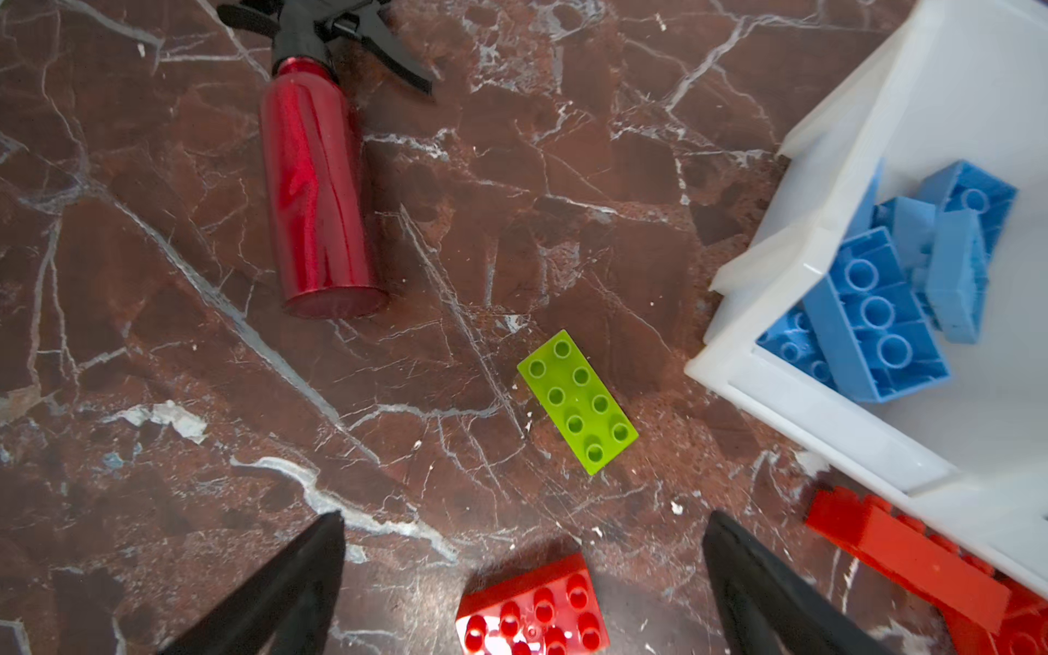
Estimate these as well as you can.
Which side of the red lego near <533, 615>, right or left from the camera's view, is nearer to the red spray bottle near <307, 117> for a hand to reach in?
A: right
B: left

B

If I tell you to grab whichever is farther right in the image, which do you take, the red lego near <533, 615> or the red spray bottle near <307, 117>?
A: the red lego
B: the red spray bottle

A

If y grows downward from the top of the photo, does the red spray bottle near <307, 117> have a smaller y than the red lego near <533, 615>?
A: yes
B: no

A

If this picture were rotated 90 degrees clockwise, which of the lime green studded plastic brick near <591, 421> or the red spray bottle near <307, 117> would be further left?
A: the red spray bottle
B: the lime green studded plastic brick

B

